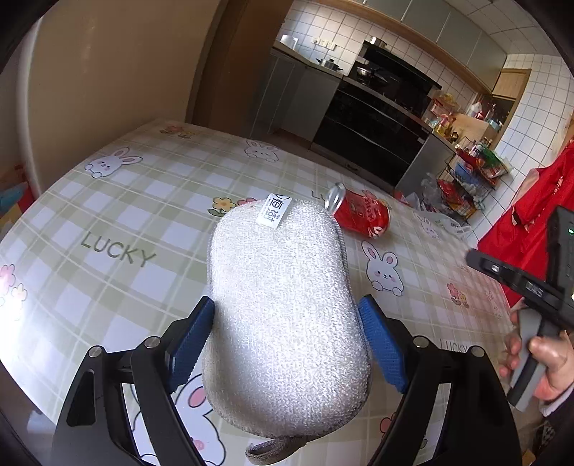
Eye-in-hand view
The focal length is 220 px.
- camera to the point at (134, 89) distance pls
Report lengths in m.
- 0.304 m
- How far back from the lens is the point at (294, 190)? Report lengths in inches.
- 14.4 in
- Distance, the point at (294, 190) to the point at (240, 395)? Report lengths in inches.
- 12.8 in
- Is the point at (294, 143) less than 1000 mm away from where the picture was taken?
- no
